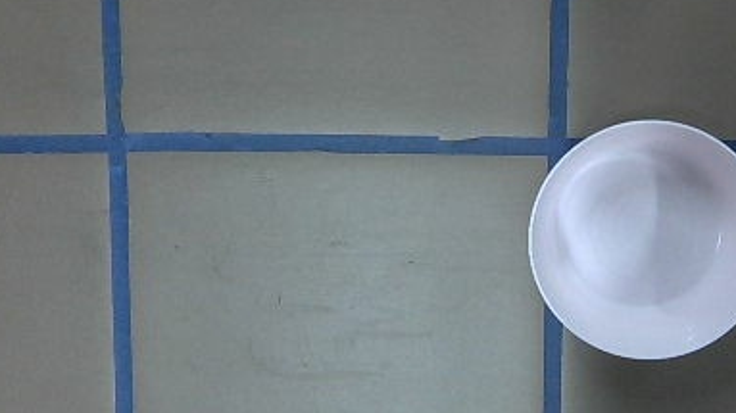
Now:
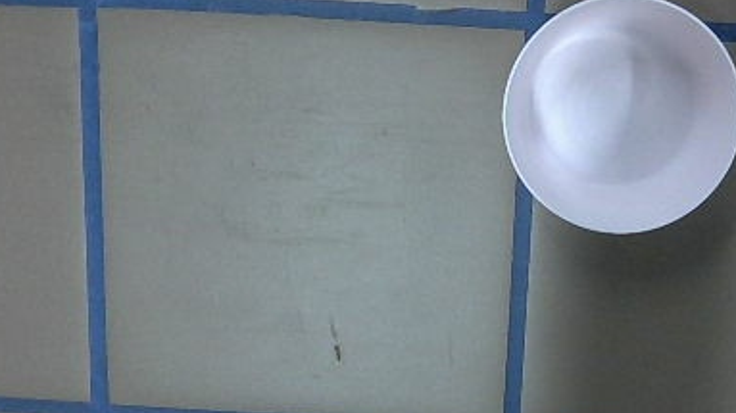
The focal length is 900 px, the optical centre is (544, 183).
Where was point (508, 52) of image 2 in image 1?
[531, 178]
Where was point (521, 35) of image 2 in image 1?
[545, 161]
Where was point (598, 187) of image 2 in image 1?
[628, 310]
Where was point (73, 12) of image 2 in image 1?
[104, 157]
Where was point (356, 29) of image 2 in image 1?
[380, 162]
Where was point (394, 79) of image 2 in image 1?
[419, 210]
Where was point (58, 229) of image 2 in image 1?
[88, 371]
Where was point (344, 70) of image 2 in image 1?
[370, 202]
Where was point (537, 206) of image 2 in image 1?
[566, 333]
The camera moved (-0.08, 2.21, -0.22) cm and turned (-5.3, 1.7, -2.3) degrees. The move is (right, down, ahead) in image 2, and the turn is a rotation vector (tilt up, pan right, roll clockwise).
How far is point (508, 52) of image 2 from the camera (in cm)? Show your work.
Same point in image 1: (531, 178)
Lens distortion: small
Corrected for the turn = (531, 178) rotated by (5.3, -1.7, 2.3) degrees = (506, 93)
Shift in y = 93 - 52 = 41 px
Pixels from centre = 93 - 183 = -90 px
Depth = (focal length * move down - pixels from centre * move ahead) / shift = (900 * 2.21 - (-90) * (-0.22)) / 41 = (1989 - 19.8) / 41 = 1969.2 / 41 = 48.0 cm
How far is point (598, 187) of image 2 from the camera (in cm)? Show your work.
Same point in image 1: (628, 310)
Lens distortion: small
Corrected for the turn = (628, 310) rotated by (5.3, -1.7, 2.3) degrees = (597, 228)
Shift in y = 228 - 187 = 41 px
Pixels from centre = 228 - 183 = 45 px
Depth = (focal length * move down - pixels from centre * move ahead) / shift = (900 * 2.21 - 45 * (-0.22)) / 41 = (1989 - (-9.9)) / 41 = 1998.9 / 41 = 48.8 cm
